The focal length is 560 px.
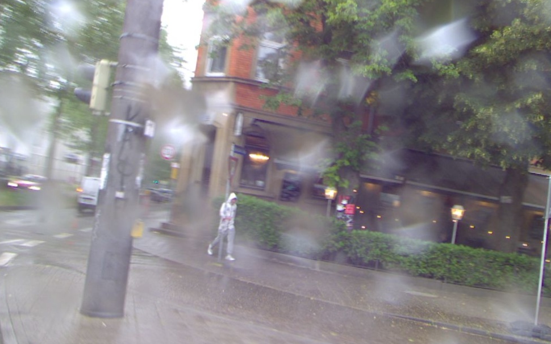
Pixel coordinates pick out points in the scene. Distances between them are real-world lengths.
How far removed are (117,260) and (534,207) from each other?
58.1 ft

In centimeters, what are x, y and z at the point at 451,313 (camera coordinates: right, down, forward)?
(377, 294, 1207)

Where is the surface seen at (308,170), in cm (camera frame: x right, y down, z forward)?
(100, -6, 1727)

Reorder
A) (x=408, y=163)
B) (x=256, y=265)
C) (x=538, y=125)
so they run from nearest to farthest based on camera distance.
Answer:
(x=538, y=125)
(x=256, y=265)
(x=408, y=163)

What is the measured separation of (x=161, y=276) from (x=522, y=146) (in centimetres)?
864

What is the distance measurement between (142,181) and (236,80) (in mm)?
13449

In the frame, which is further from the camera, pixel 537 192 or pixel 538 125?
pixel 537 192

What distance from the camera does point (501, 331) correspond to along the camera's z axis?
10.9 metres

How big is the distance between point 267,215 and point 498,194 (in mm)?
8819

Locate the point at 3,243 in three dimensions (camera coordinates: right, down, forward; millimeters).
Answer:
(-5770, 1464, 11620)

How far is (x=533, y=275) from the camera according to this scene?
15.2 metres

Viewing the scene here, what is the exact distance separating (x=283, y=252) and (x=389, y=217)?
6.92m

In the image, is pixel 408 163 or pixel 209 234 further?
pixel 408 163

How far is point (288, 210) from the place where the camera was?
644 inches

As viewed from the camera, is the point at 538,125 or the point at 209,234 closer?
the point at 538,125

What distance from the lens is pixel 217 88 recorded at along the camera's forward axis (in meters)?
20.1

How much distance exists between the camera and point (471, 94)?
13917 mm

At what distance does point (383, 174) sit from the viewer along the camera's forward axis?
18.5 m

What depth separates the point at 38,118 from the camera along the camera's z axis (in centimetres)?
7629

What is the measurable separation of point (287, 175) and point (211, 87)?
163 inches

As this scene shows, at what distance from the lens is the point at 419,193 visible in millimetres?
21976

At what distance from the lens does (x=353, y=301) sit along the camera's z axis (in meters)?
12.2

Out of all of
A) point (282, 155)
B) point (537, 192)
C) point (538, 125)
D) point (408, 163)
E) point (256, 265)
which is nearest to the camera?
point (538, 125)
